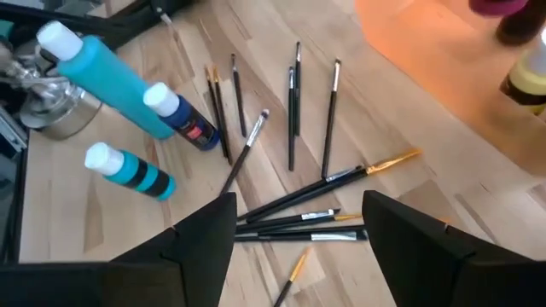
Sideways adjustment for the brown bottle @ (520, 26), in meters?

0.217 meters to the right.

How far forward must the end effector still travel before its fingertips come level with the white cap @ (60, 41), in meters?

0.171 meters.

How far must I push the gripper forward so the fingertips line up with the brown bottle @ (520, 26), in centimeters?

19.0 centimeters.

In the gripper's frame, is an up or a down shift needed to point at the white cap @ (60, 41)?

Up.

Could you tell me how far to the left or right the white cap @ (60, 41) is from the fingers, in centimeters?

20.9 centimeters to the left.

